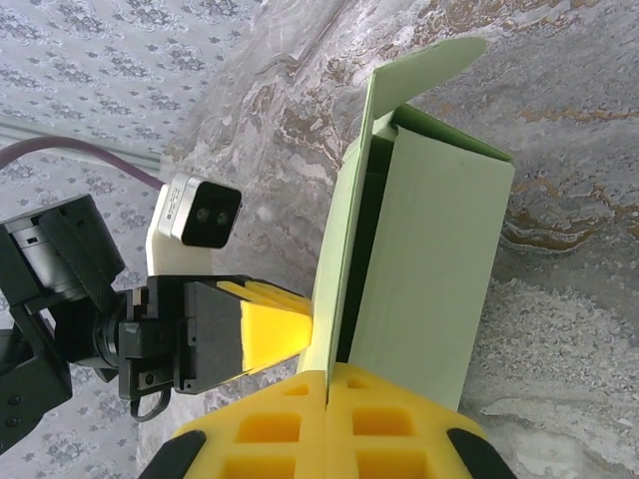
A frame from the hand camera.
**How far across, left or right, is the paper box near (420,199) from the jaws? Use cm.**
2.7 cm to the right.

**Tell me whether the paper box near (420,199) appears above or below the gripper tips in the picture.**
Above.

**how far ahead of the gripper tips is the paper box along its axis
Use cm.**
3.3 cm.

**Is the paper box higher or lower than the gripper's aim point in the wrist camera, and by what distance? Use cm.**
3.6 cm up.

